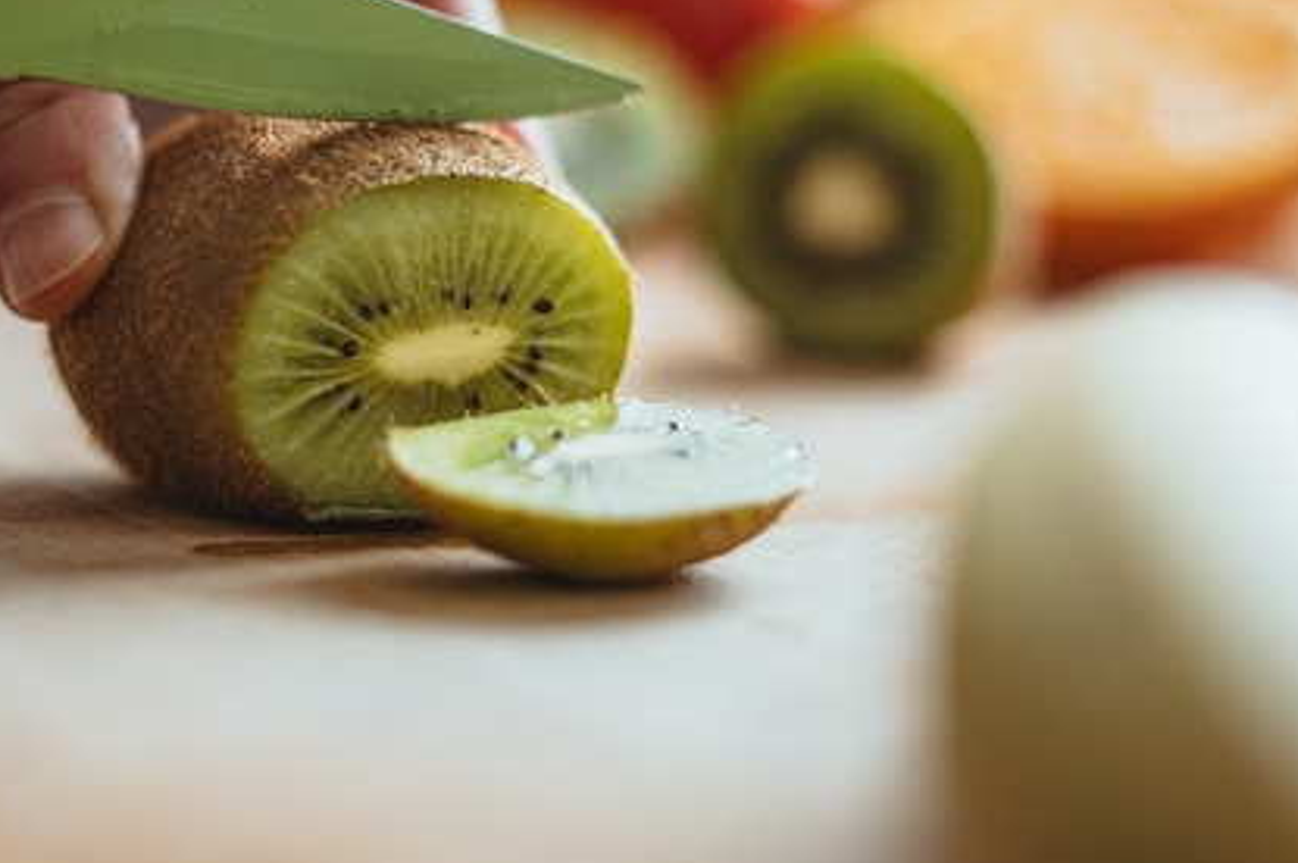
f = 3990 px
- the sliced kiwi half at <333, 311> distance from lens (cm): 46.0
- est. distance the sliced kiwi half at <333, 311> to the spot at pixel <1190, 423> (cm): 13.0
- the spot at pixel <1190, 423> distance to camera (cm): 36.0
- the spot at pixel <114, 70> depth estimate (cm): 45.8
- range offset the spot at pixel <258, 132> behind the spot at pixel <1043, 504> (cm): 11.6
